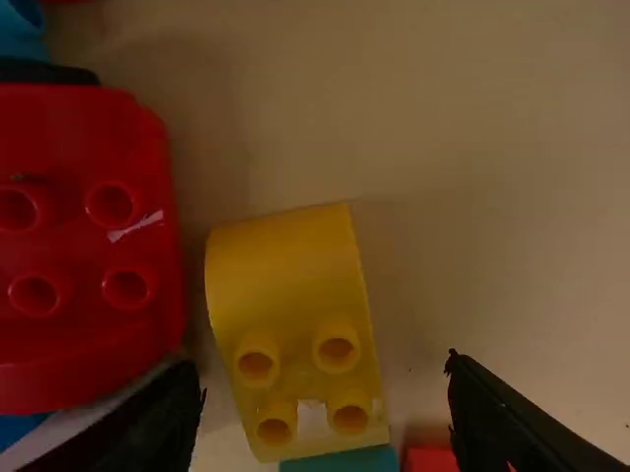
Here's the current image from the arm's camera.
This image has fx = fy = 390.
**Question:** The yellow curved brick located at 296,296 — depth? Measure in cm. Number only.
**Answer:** 7.8

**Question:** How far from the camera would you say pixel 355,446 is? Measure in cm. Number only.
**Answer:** 9.3

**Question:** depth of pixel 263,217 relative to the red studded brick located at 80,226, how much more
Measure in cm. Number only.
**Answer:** 2.4

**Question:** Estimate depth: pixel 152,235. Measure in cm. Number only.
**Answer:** 7.1

